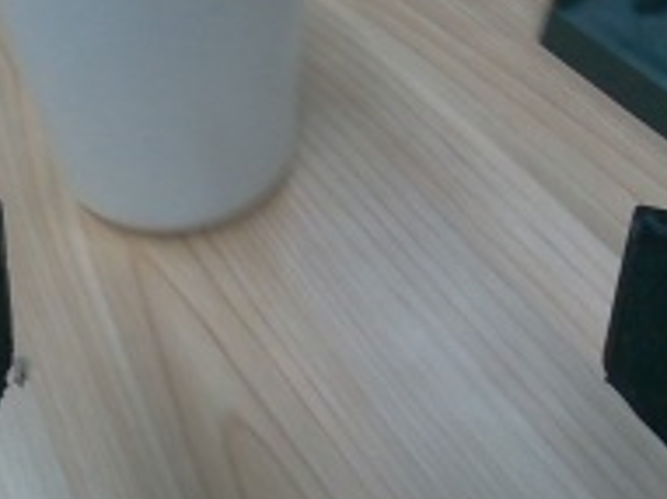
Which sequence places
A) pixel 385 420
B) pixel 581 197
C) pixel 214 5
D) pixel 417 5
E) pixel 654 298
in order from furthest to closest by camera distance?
1. pixel 417 5
2. pixel 581 197
3. pixel 385 420
4. pixel 214 5
5. pixel 654 298

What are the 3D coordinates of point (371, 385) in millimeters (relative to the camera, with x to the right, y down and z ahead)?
(8, 29, 169)

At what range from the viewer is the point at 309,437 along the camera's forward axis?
160 mm

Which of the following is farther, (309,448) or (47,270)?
(47,270)

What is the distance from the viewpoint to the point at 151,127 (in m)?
0.159

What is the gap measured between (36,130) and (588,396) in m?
0.160

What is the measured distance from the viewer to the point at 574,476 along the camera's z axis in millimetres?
159

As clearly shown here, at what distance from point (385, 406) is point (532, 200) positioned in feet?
0.235

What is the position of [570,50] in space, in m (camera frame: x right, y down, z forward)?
(0.070, -0.060, 0.234)

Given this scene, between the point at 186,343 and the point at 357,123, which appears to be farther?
the point at 357,123

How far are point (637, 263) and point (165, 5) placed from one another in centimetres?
9.0

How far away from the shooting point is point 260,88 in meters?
0.166

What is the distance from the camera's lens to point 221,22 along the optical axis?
0.471 ft

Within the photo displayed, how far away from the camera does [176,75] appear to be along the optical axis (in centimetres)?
14.9

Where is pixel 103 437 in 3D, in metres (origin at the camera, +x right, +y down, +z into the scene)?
(-0.049, 0.040, 0.157)

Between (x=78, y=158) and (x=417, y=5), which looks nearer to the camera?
(x=78, y=158)

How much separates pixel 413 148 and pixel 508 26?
0.216ft

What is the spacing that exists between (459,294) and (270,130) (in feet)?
0.193

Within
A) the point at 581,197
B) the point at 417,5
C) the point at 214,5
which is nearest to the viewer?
the point at 214,5

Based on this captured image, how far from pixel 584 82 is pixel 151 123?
0.450ft

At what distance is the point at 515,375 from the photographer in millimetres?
172

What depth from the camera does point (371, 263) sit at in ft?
0.619

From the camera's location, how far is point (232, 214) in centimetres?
19.0
